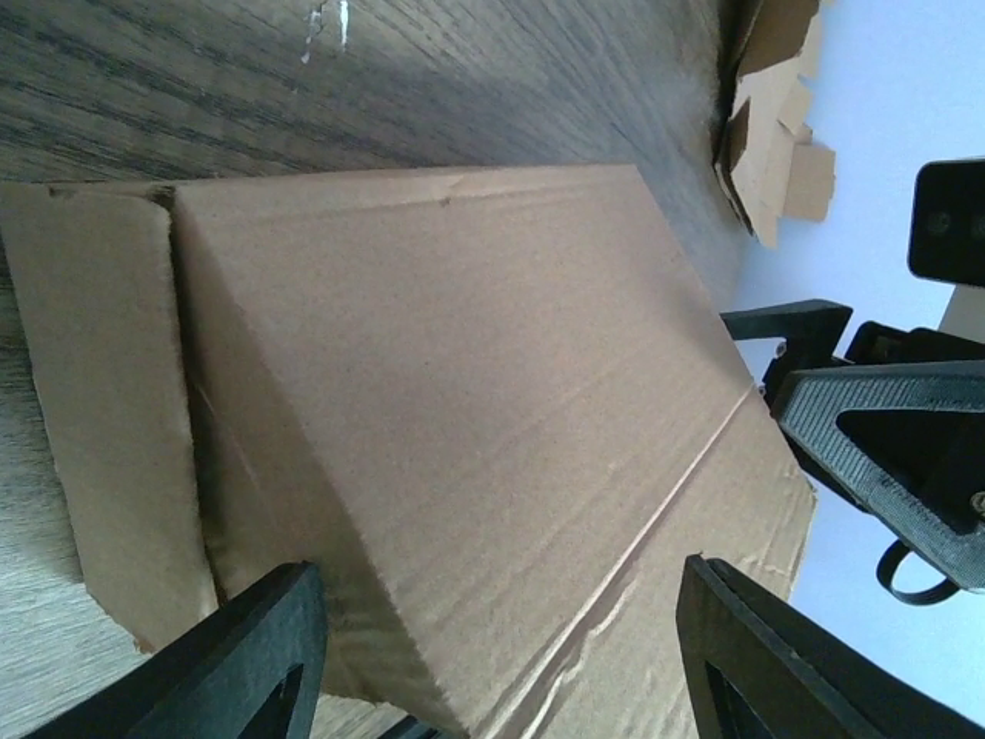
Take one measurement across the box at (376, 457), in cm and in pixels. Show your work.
Physical span: about 21.0 cm
Edges: (58, 466), (785, 446)
Apparent span = sqrt((785 - 58)^2 + (466 - 446)^2) = 727 px
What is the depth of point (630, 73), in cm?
32.6
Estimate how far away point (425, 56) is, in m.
0.194
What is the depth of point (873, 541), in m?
0.665
